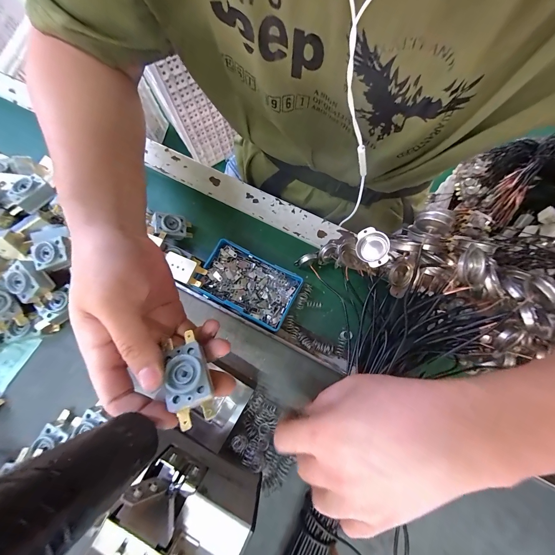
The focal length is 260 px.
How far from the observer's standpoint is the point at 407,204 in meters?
0.376

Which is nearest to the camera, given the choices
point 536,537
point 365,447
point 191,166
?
point 365,447

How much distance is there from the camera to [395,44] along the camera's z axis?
0.166m

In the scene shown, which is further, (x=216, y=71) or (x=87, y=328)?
(x=216, y=71)

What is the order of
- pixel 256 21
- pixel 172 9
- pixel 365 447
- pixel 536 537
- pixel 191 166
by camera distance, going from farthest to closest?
1. pixel 191 166
2. pixel 536 537
3. pixel 172 9
4. pixel 256 21
5. pixel 365 447

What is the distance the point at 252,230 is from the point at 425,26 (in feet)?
0.799

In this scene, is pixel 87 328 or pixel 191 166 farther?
pixel 191 166

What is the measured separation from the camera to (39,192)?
28.6 centimetres

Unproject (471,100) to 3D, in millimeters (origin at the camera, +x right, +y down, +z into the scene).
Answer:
(133, -121, 177)

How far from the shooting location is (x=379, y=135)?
8.93 inches

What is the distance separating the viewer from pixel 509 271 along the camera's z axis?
0.743 feet

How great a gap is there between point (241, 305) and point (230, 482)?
0.549ft

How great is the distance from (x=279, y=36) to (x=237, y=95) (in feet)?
0.355

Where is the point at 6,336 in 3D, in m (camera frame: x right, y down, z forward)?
(-0.283, 0.062, 0.271)

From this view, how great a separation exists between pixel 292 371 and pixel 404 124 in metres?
0.245

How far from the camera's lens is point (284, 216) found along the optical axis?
0.348 meters

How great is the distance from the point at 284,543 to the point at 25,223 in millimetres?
428

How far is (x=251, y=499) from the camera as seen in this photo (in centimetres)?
20.5

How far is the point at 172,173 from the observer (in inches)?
14.30

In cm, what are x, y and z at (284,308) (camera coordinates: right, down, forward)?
(0.8, 3.7, 30.7)

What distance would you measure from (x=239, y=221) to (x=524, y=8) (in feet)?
0.931

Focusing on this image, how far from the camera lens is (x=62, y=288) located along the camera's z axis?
0.278 m

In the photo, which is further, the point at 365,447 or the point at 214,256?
the point at 214,256
